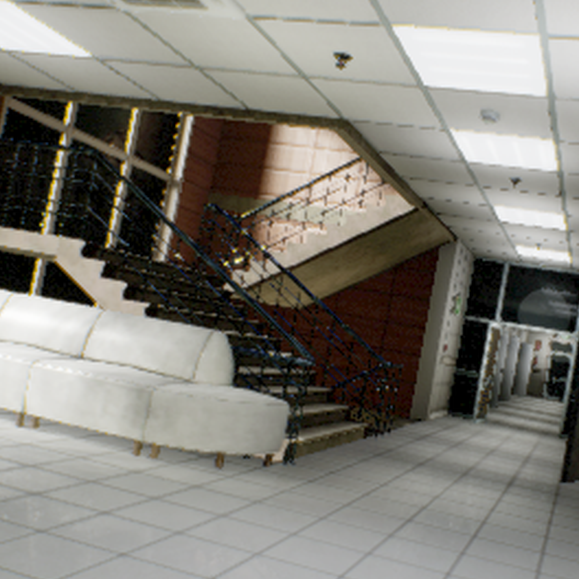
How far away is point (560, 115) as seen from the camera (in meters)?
5.31

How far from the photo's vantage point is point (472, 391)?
13.7m

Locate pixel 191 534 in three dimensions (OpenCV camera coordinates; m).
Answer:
(-0.53, 1.42, 4.17)

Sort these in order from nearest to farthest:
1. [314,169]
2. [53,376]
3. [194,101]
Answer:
[53,376] < [194,101] < [314,169]

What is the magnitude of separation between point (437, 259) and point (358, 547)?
338 inches

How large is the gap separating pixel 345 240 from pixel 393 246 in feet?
4.65

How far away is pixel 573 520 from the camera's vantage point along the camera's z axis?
5.82 metres

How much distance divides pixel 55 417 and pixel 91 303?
586 centimetres

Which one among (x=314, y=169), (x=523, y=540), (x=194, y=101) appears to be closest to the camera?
(x=523, y=540)

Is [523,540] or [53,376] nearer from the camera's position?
[523,540]

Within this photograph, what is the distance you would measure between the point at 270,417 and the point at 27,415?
2453 millimetres

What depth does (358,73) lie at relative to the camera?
5501 mm

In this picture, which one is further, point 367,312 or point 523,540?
point 367,312

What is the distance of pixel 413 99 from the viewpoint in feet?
19.0

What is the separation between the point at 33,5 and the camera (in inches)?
227

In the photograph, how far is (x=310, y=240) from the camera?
34.1ft

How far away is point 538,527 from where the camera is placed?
5413 millimetres

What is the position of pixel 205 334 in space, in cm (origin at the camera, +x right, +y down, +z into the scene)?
(-72, 43, 671)

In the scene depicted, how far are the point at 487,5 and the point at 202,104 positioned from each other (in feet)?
13.0

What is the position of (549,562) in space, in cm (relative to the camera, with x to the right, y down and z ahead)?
(177, 187, 447)

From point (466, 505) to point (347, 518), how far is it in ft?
4.81

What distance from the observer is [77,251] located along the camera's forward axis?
308 inches

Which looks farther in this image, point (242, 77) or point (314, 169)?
point (314, 169)
